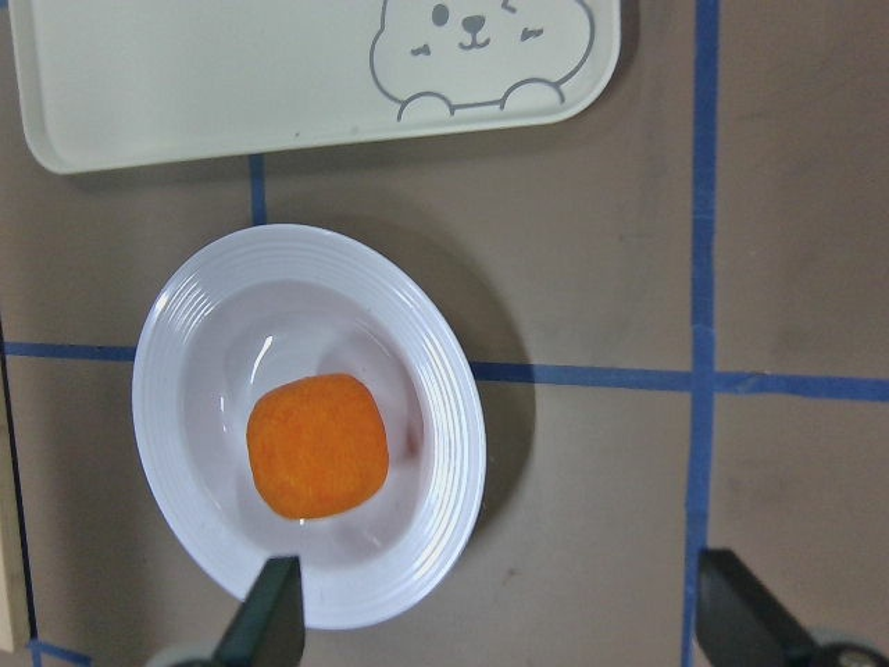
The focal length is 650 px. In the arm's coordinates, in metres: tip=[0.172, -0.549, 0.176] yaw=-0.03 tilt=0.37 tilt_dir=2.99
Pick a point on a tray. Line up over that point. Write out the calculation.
Tray: pixel (134, 82)
Where the gripper would land: (596, 424)
Error right in the picture ≈ -0.274 m
Error up in the picture ≈ 0.199 m
Picture right, in the arm's axes = (cos(yaw), sin(yaw)) = (cos(-0.03), sin(-0.03)) = (1.000, -0.030)
Picture up, in the arm's axes = (-sin(yaw), cos(yaw)) = (0.030, 1.000)
Move = error right * picture right + error up * picture up = -0.274 * (1.000, -0.030) + 0.199 * (0.030, 1.000) = (-0.268, 0.207) m
Target = tip + move = (0.172, -0.549) + (-0.268, 0.207) = (-0.096, -0.342) m
Distance to move = sqrt((-0.268)^2 + 0.207^2) = 0.339 m
Lined up to begin with (within 0.02 m)? 0.339 >= 0.02, so no
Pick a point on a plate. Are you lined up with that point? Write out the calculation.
Plate: pixel (279, 305)
Where the gripper would land: (596, 424)
Error right in the picture ≈ -0.169 m
Error up in the picture ≈ 0.062 m
Picture right, in the arm's axes = (cos(yaw), sin(yaw)) = (cos(-0.03), sin(-0.03)) = (1.000, -0.030)
Picture up, in the arm's axes = (-sin(yaw), cos(yaw)) = (0.030, 1.000)
Move = error right * picture right + error up * picture up = -0.169 * (1.000, -0.030) + 0.062 * (0.030, 1.000) = (-0.167, 0.067) m
Target = tip + move = (0.172, -0.549) + (-0.167, 0.067) = (0.005, -0.482) m
Distance to move = sqrt((-0.167)^2 + 0.067^2) = 0.180 m
Lined up (within 0.02 m)? 0.180 >= 0.02, so no
